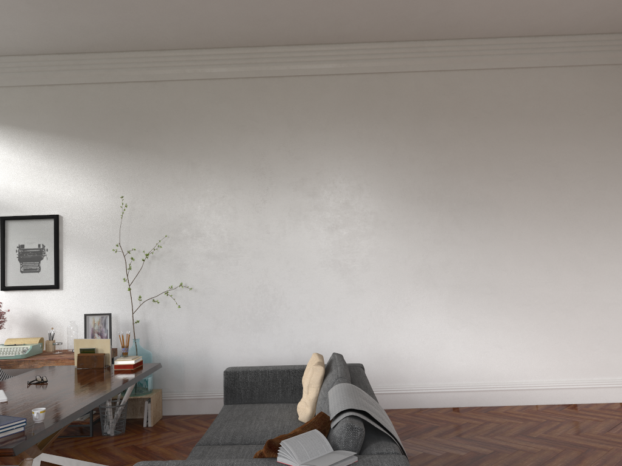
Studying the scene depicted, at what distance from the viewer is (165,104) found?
596 cm

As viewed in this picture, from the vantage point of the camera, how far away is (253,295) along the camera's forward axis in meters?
5.84

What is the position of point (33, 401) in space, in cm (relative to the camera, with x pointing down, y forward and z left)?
(95, 327, 168)

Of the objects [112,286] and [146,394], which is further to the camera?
[112,286]

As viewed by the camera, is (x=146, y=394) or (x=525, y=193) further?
(x=525, y=193)

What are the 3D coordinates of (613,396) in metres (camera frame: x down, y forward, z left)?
(1.61, 5.72, -3.21)

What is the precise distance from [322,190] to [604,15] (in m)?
3.38

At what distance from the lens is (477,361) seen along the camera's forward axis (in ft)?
18.9

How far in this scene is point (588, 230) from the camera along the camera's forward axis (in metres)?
5.82

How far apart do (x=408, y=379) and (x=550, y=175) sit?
270 cm

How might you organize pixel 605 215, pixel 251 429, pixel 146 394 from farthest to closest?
pixel 605 215
pixel 146 394
pixel 251 429

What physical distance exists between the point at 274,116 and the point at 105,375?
3247mm

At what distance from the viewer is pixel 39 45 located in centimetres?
577

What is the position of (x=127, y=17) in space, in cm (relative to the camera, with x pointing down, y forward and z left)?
(-220, 519, 177)

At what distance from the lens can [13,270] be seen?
5.88 meters

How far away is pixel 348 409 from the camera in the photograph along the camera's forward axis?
274 cm

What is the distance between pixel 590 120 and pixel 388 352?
3.36 meters

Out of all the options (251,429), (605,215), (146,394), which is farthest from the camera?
(605,215)

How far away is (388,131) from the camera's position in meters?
5.91

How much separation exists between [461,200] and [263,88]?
2.51m

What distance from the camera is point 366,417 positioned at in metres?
2.69

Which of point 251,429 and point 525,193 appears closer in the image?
point 251,429

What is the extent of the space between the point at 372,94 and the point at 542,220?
2296 millimetres
